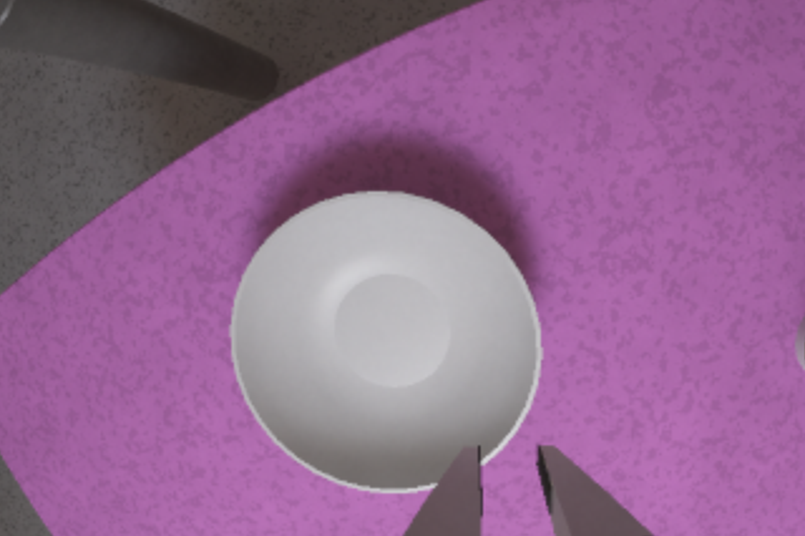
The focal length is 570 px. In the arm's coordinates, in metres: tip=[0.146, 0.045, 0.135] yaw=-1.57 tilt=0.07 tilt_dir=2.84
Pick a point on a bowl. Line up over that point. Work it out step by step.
Bowl: pixel (386, 340)
Where the gripper would land: (491, 289)
Error right in the picture ≈ -0.072 m
Error up in the picture ≈ -0.040 m
Picture right, in the arm's axes = (cos(yaw), sin(yaw)) = (cos(-1.57), sin(-1.57)) = (0.001, -1.000)
Picture up, in the arm's axes = (-sin(yaw), cos(yaw)) = (1.000, 0.001)
Move = error right × picture right + error up × picture up = -0.072 × (0.001, -1.000) + (-0.040) × (1.000, 0.001) = (-0.040, 0.072) m
Goal = tip + move = (0.146, 0.045) + (-0.040, 0.072) = (0.106, 0.117) m
Distance to move = √((-0.040)² + 0.072²) = 0.082 m
Lined up before the move (within 0.02 m)? 0.082 ≥ 0.02, so no
